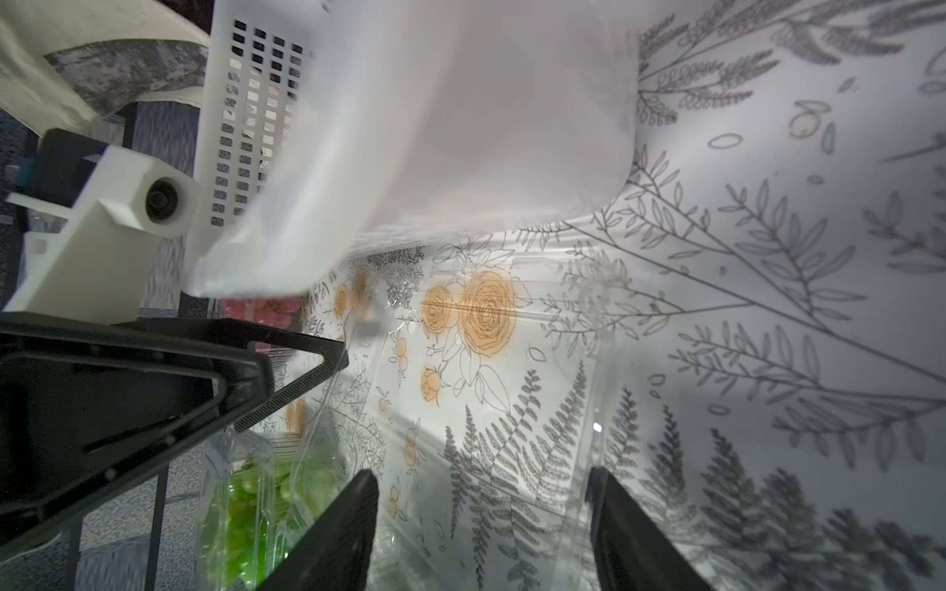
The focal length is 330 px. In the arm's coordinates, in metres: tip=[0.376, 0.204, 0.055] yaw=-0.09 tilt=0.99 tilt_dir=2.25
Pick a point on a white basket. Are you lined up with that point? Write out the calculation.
White basket: pixel (261, 33)
Going straight down, the gripper lands at: (565, 457)
Error right in the picture ≈ -0.228 m
Error up in the picture ≈ 0.290 m
Picture right, in the arm's axes = (cos(yaw), sin(yaw)) = (cos(-0.09), sin(-0.09)) = (0.996, -0.090)
Picture up, in the arm's axes = (-sin(yaw), cos(yaw)) = (0.090, 0.996)
Move = error right × picture right + error up × picture up = -0.228 × (0.996, -0.090) + 0.290 × (0.090, 0.996) = (-0.201, 0.309) m
New position = tip + move = (0.376, 0.204) + (-0.201, 0.309) = (0.175, 0.513) m
Distance to move = √((-0.201)² + 0.309²) = 0.369 m
Lined up (within 0.02 m)? 0.369 ≥ 0.02, so no
